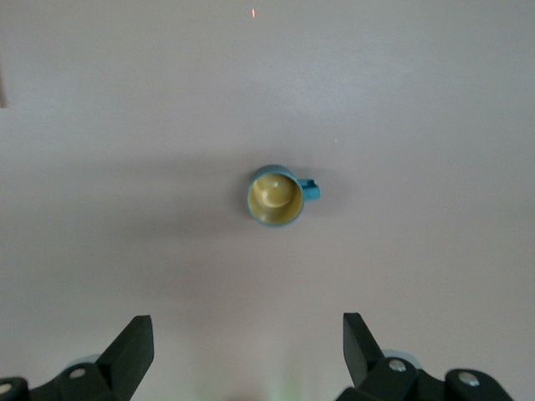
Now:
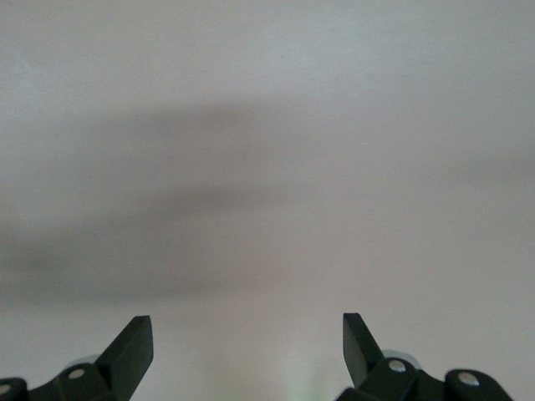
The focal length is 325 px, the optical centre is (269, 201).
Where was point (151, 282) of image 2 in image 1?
[149, 253]
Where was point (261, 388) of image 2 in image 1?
[240, 364]
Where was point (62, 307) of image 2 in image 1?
[69, 272]
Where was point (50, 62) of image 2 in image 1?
[88, 59]
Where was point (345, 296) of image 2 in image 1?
[320, 277]
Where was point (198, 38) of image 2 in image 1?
[206, 47]
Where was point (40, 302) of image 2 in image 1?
[51, 266]
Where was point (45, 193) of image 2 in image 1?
[69, 166]
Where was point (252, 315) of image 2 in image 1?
[236, 290]
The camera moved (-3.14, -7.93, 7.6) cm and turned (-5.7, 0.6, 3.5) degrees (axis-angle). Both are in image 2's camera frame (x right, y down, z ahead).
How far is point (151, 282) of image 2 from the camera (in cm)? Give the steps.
Match in image 1: (149, 253)
Lens distortion: small
Corrected for the turn = (149, 253) rotated by (5.7, -0.6, -3.5) degrees = (149, 228)
Parallax in y = 228 - 282 = -54 px
Pixels from centre = 228 - 201 = 27 px
Depth = (focal length · move down - pixels from centre · move ahead) / parallax = (325 · (-7.93) - 27 · 7.6) / (-54) = (-2577.25 - 205.2) / (-54) = -2782.45 / (-54) = 51.5 cm
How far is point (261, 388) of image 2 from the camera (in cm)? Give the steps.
Match in image 1: (240, 364)
Lens distortion: small
Corrected for the turn = (240, 364) rotated by (5.7, -0.6, -3.5) degrees = (247, 327)
Parallax in y = 327 - 388 = -61 px
Pixels from centre = 327 - 201 = 126 px
Depth = (focal length · move down - pixels from centre · move ahead) / parallax = (325 · (-7.93) - 126 · 7.6) / (-61) = (-2577.25 - 957.6) / (-61) = -3534.85 / (-61) = 57.9 cm
